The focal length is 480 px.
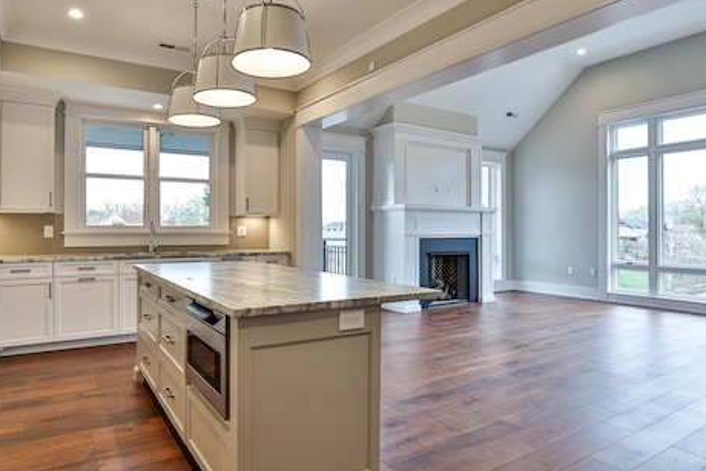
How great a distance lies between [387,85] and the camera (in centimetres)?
414

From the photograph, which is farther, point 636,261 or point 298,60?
point 636,261

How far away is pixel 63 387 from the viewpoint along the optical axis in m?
3.50

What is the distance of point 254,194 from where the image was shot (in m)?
5.68

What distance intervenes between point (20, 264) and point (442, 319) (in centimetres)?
470

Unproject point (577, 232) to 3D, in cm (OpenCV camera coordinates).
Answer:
(380, -5, 835)

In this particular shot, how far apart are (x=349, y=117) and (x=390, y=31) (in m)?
1.11

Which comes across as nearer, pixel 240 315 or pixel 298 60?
pixel 240 315

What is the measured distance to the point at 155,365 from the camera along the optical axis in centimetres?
302

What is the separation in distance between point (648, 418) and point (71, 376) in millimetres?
4125

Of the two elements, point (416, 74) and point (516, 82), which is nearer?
point (416, 74)

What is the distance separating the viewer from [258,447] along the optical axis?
1762 mm

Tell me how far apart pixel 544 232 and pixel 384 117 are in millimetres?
3836

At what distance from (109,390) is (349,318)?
244 cm

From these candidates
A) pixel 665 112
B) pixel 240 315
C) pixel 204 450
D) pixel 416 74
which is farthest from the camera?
pixel 665 112

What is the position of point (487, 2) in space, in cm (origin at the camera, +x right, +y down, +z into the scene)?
(89, -155, 325)

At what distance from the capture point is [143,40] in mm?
4432

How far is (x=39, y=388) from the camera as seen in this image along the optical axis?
3.46 m

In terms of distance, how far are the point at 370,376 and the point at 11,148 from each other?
14.0ft

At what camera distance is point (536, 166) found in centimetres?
900

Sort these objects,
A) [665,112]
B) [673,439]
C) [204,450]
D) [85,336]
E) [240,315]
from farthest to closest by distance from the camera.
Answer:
1. [665,112]
2. [85,336]
3. [673,439]
4. [204,450]
5. [240,315]

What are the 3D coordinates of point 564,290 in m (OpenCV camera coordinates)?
(3.65, 0.96, 8.52)

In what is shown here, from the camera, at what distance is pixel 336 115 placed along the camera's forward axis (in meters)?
4.95
